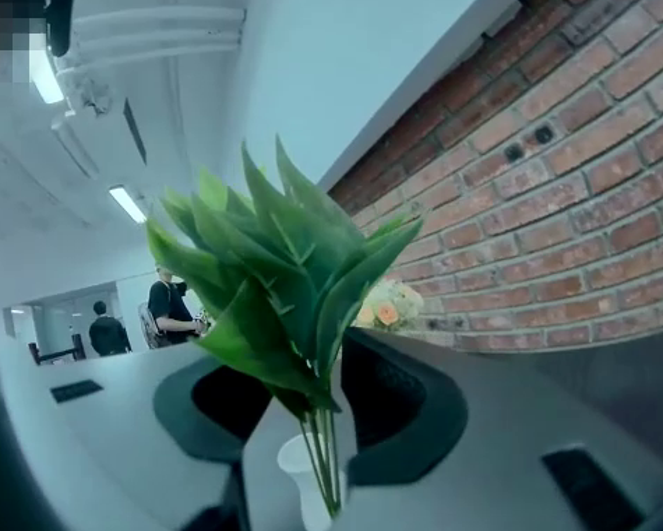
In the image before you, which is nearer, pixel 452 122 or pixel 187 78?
pixel 452 122

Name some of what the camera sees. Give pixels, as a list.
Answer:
- vase (314, 503)
- stems (323, 461)

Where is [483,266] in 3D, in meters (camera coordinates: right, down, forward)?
(0.373, 0.014, 0.467)

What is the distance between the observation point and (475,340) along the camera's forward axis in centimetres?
54.2

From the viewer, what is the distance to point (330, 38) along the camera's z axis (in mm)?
389

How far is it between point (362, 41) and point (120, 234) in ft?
16.342

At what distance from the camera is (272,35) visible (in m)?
0.581

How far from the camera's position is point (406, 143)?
0.511 metres

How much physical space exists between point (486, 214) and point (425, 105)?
31.0 centimetres

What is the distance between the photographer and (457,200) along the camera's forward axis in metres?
0.466

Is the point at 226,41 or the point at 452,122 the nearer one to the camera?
the point at 452,122

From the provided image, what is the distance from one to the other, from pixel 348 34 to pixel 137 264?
185.03 inches

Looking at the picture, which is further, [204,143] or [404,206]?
[204,143]

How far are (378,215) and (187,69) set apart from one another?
2.111 meters

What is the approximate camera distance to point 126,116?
0.988 metres

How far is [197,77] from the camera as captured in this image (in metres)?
1.219

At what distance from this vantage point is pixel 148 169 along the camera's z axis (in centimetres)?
208.5

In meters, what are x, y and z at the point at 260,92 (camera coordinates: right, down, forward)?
(-0.374, -0.916, 0.850)
